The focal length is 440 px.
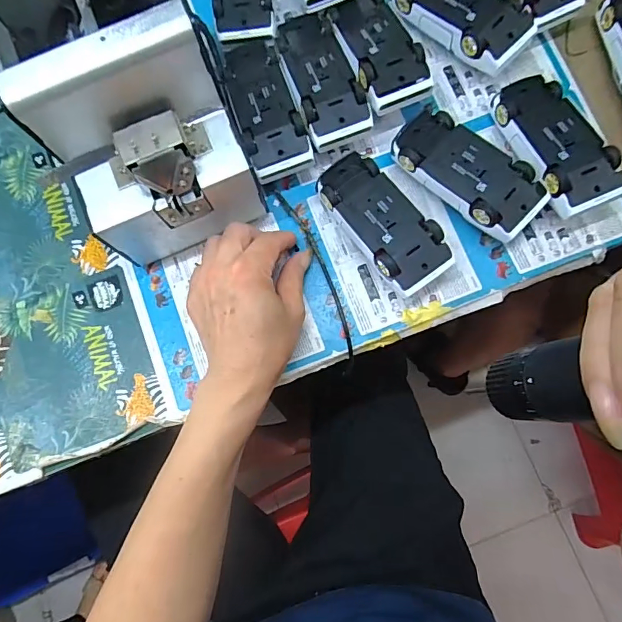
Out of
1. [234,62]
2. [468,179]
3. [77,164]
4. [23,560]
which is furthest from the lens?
[23,560]

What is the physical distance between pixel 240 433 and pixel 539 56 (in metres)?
0.42

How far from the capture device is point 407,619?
38.5 cm

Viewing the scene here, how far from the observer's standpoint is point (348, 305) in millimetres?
377

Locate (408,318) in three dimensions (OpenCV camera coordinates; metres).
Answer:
(0.083, 0.008, 0.370)

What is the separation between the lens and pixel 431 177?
1.200 feet

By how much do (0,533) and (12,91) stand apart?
1155 mm

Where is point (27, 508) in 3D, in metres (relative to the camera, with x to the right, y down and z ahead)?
(-0.712, 0.499, 1.065)

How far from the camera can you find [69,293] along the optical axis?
393 millimetres

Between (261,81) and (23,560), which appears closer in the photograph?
(261,81)

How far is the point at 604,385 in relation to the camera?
0.13m

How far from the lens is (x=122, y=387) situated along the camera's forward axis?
37.4 cm

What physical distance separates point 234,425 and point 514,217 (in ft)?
0.87

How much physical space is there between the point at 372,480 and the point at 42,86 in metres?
0.44

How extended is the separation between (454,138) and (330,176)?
104 mm

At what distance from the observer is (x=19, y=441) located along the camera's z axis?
37.0 centimetres

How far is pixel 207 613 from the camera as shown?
1.010ft

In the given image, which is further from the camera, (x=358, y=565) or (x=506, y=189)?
(x=358, y=565)

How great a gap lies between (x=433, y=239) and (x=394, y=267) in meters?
0.04

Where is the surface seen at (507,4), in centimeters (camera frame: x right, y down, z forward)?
(16.4, -25.3, 38.3)

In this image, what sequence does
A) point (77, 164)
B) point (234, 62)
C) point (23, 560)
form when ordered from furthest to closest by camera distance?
point (23, 560), point (234, 62), point (77, 164)

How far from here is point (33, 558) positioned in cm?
106.0

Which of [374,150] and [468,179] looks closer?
[468,179]
